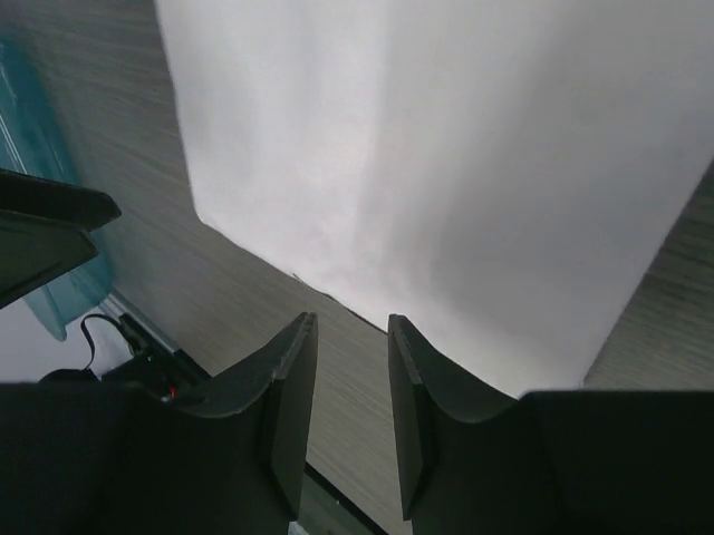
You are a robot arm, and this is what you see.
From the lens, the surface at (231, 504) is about 0.059 metres away.
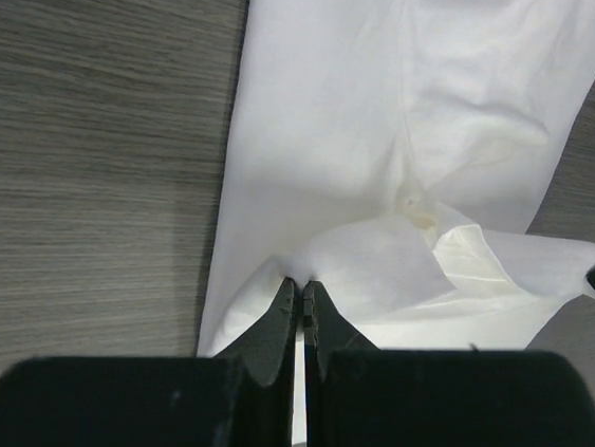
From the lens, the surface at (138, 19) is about 0.160 metres away.
